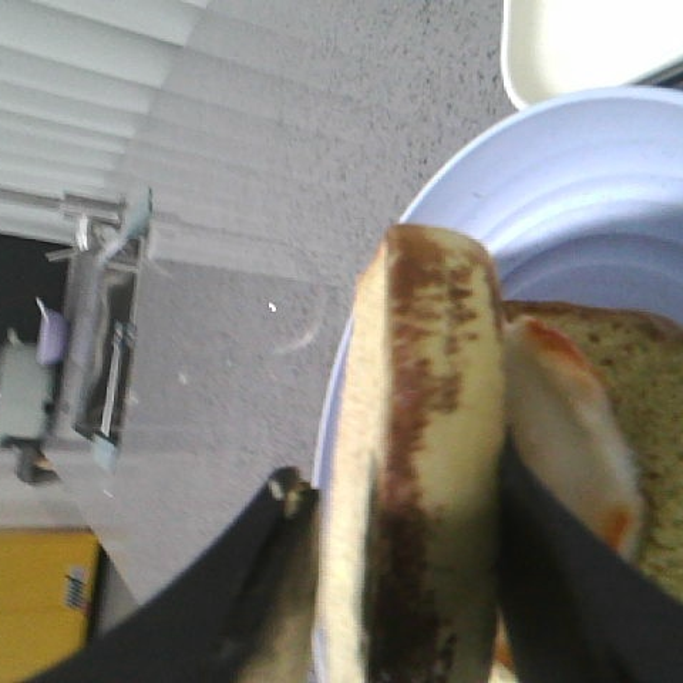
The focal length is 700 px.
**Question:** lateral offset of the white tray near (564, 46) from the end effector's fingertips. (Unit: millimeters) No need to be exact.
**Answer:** right: 53 mm

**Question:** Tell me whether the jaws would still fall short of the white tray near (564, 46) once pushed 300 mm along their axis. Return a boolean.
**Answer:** false

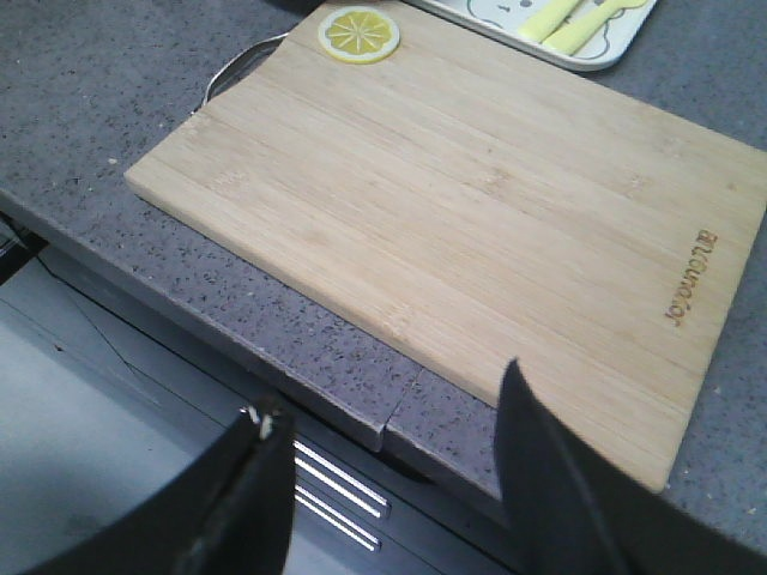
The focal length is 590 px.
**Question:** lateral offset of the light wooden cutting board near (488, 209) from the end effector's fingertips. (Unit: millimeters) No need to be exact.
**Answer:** right: 59 mm

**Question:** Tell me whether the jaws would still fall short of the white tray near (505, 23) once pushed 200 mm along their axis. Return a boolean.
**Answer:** true

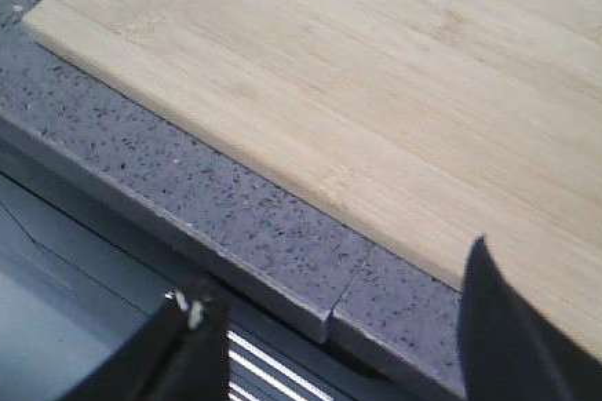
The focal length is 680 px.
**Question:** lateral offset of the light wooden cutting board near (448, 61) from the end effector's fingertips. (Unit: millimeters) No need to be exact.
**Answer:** right: 57 mm

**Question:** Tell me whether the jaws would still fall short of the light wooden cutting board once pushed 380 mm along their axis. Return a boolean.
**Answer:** false

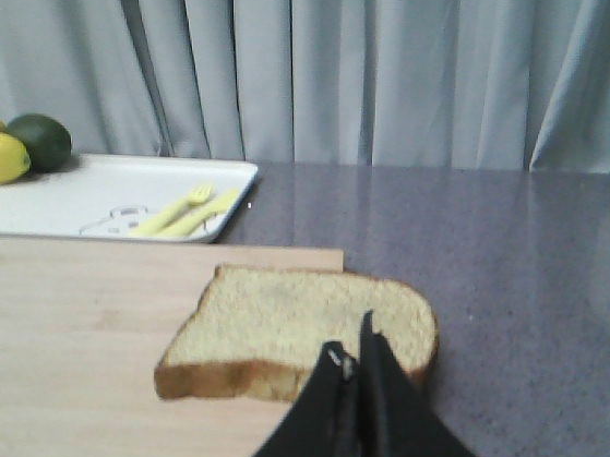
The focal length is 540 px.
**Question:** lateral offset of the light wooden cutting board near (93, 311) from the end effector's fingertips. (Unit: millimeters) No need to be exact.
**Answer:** left: 162 mm

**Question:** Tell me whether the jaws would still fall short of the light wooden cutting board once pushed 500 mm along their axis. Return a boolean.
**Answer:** false

